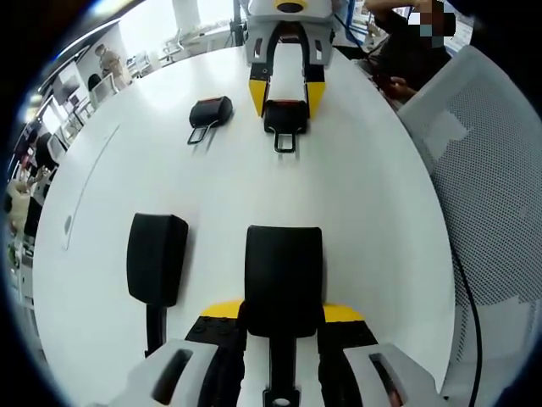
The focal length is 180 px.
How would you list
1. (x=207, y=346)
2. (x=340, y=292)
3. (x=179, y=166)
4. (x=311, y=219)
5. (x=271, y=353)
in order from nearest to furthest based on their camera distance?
(x=207, y=346) → (x=271, y=353) → (x=340, y=292) → (x=311, y=219) → (x=179, y=166)

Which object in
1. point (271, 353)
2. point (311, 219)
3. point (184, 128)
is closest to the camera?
point (271, 353)

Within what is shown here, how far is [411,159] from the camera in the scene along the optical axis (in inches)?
6.99

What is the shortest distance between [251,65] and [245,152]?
0.110 metres

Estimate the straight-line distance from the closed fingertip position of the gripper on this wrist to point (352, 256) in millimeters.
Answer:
67

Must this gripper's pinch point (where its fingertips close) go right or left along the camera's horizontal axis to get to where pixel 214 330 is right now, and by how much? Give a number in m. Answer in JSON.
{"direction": "left", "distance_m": 0.033}

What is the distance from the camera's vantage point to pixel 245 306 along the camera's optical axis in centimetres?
9.6

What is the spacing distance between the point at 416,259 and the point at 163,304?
22.8 cm

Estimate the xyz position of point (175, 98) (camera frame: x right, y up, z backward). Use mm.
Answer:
(-199, 231, -249)

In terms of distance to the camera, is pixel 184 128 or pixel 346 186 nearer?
pixel 346 186

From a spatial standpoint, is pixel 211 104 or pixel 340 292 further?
pixel 211 104

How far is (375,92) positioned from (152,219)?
0.395 metres

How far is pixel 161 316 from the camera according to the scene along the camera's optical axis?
0.375ft

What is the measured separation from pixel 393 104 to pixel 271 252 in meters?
0.338

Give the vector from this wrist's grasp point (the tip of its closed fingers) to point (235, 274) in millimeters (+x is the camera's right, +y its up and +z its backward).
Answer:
(-37, 14, -18)

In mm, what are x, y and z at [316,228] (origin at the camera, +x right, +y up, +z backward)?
(25, -7, -114)

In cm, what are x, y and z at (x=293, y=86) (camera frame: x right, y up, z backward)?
(2.5, 21.6, -23.8)

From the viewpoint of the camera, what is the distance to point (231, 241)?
0.144 metres

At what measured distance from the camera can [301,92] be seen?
0.230 meters

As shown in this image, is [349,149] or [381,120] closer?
[349,149]

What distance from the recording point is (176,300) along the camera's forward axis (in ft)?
0.405

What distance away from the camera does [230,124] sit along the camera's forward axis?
20.1 centimetres

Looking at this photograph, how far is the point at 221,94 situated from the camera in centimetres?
23.7

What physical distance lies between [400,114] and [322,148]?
7.51 inches

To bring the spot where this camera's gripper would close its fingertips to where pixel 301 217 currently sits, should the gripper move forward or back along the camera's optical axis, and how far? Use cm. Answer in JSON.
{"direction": "forward", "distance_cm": 3.5}

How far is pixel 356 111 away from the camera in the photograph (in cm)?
21.1

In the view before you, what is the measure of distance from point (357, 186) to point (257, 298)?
135 millimetres
